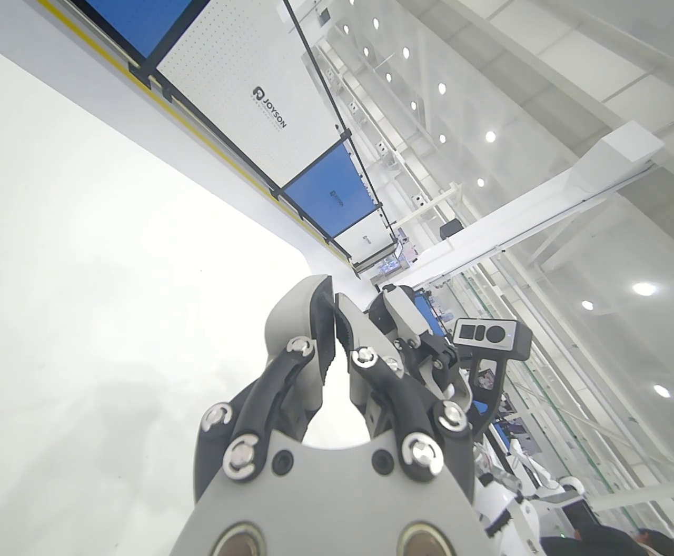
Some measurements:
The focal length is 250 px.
(1) Less than 4.5 ft between the lens and the point at (479, 101)? Write 1 for yes and 0 for no.
Solution: 0
(2) How far back from the point at (531, 59) is the point at (390, 112) along the optical axis?
Solution: Roughly 9.6 ft.
(3) Straight-line distance, the point at (479, 101) to the point at (197, 88)?
Solution: Roughly 12.1 ft.
(4) From the camera, how far is the point at (197, 88)?
Solution: Roughly 5.5 ft.
